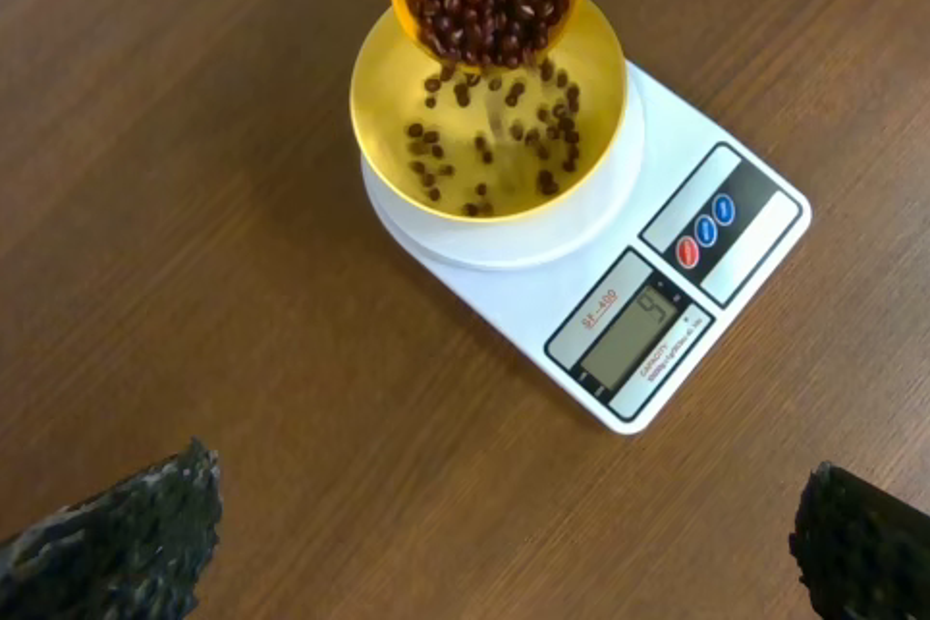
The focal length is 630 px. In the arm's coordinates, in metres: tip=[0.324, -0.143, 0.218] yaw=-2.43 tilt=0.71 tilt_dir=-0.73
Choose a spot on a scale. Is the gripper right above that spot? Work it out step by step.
Scale: pixel (614, 281)
Going straight down, the gripper lands at: (563, 450)
Gap right in the image ≈ 0.026 m
Gap up in the image ≈ 0.081 m
Image right, in the arm's axes = (cos(yaw), sin(yaw)) = (cos(-2.43), sin(-2.43)) = (-0.757, -0.653)
Image up, in the arm's axes = (-sin(yaw), cos(yaw)) = (0.653, -0.757)
Move = gap right · image right + gap up · image up = 0.026 · (-0.757, -0.653) + 0.081 · (0.653, -0.757) = (0.033, -0.078) m
New position = tip + move = (0.324, -0.143) + (0.033, -0.078) = (0.357, -0.221) m
Distance to move = √(0.033² + (-0.078)²) = 0.085 m
Lined up (within 0.02 m)? 0.085 ≥ 0.02, so no
